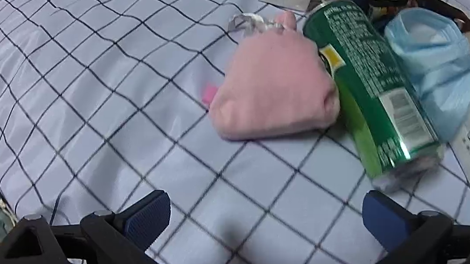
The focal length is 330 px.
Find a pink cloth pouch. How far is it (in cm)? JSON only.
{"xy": [278, 89], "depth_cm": 20.4}
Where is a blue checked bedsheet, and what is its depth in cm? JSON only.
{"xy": [71, 58], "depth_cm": 26.2}
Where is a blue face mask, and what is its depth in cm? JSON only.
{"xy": [435, 56], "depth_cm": 20.4}
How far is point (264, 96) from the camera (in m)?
0.207
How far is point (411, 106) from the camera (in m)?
0.191
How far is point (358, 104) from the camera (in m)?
0.204
